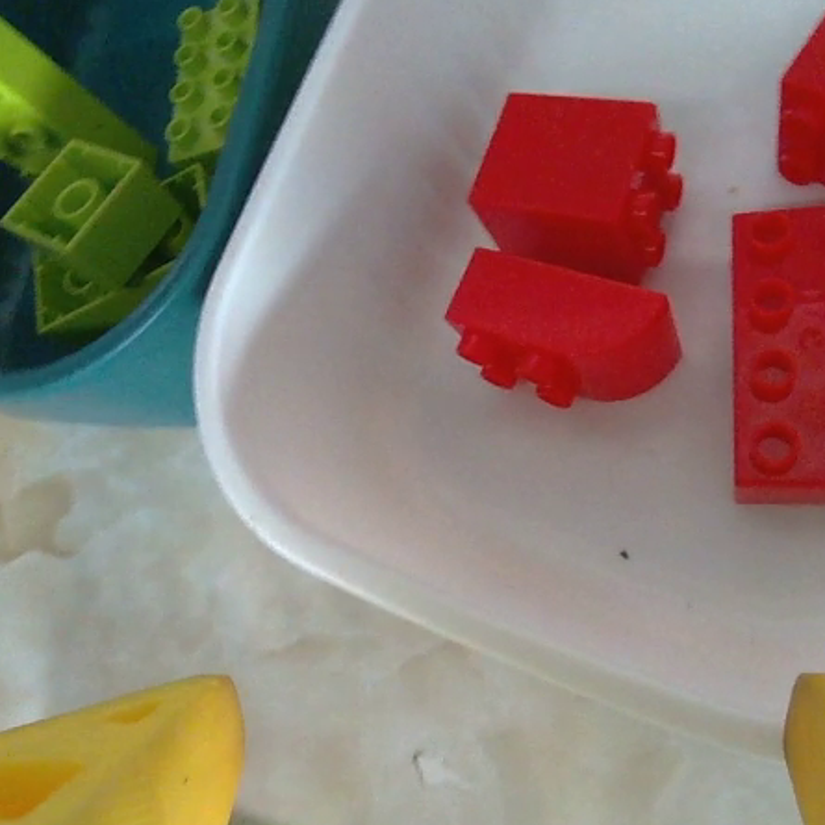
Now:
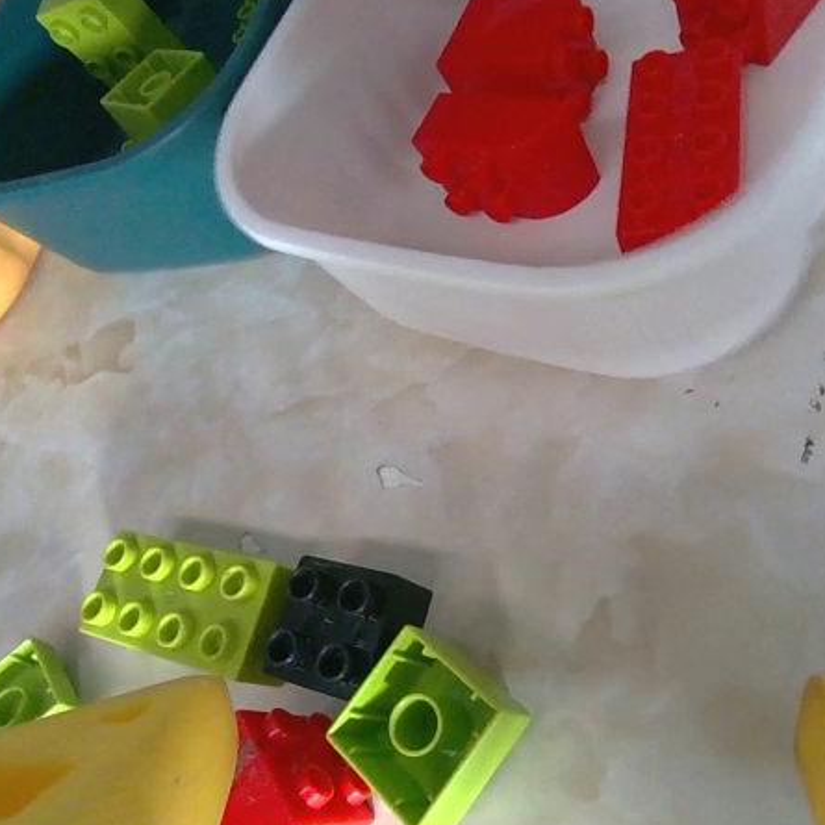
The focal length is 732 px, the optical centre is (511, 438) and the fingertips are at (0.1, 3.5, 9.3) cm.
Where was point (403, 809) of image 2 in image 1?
out of view
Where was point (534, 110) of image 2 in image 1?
[613, 298]
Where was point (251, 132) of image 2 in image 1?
[240, 334]
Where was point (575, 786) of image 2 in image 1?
out of view
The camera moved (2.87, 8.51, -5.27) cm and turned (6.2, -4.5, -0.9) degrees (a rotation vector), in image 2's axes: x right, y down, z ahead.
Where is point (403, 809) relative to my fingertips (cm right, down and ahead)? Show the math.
Match in image 1: out of view, so can't triangulate
Estimated depth ≈ 15.1 cm
Right of the camera = (x − centre x) × depth / focal length = (403 − 511) × 15.1 / 732 = -2.2 cm
Down from the camera = (y − centre y) × depth / focal length = (809 − 438) × 15.1 / 732 = 7.7 cm
From the fingertips = (right, down, depth) − fingertips = (-2.2, 7.7, 15.1) − (0.1, 3.5, 9.3) = (-2.3, 4.2, 5.8) cm
Is that point where the fingertips would close? no
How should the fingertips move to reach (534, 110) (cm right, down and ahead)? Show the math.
Match in image 1: (613, 298)
Lens distortion: small
Corrected for the turn = (613, 298) rotated by (-6.2, 4.5, 0.9) degrees = (672, 379)
Shift in y = 379 − 110 = 269 px
Pixels from centre = 379 − 438 = -59 px
Depth = (focal length × move down − pixels from centre × move ahead) / shift = (732 × 8.51 − (-59) × (-5.27)) / 269 = (6229.32 − 310.93) / 269 = 5918.39 / 269 = 22.0 cm
Right of the camera = (x − centre x) × depth / focal length = (534 − 511) × 22.0 / 732 = 0.7 cm
Down from the camera = (y − centre y) × depth / focal length = (110 − 438) × 22.0 / 732 = -9.9 cm
From the fingertips = (right, down, depth) − fingertips = (0.7, -9.9, 22.0) − (0.1, 3.5, 9.3) = (0.6, -13.4, 12.7) cm
Is that point where the fingertips would close? no
